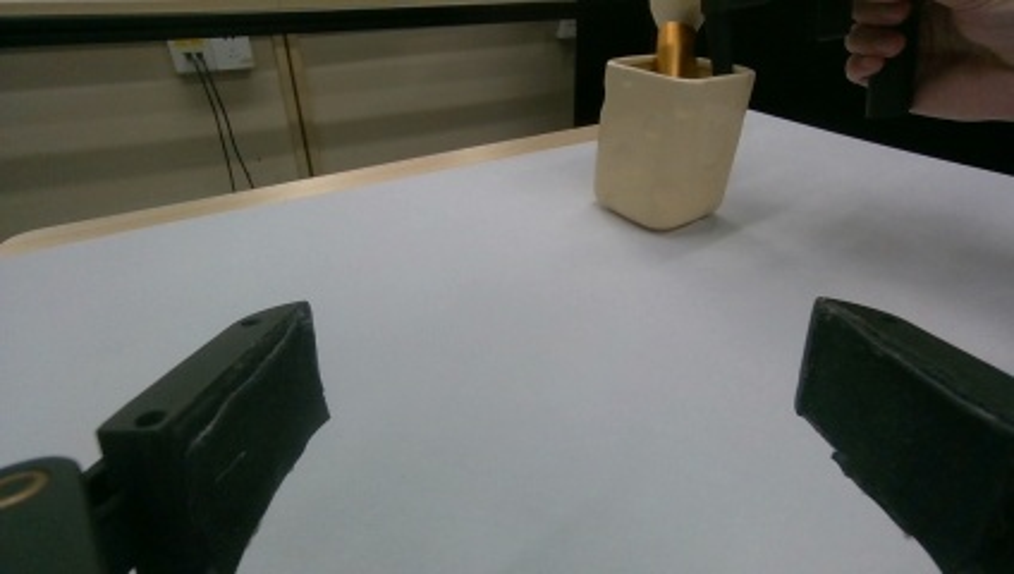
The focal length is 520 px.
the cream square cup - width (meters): 0.098
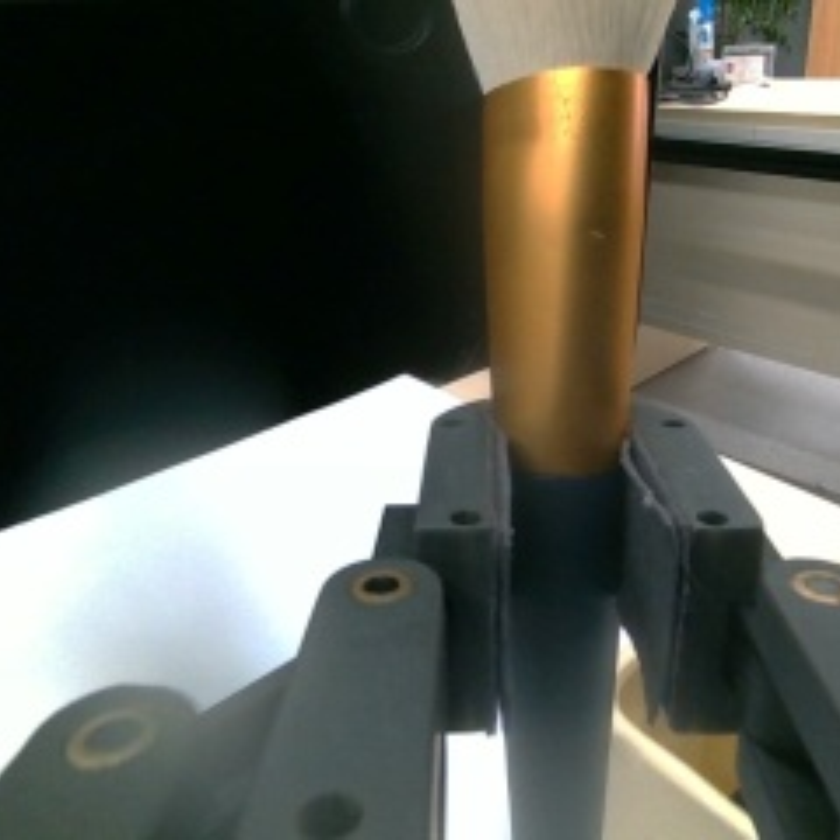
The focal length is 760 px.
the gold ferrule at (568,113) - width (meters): 0.016
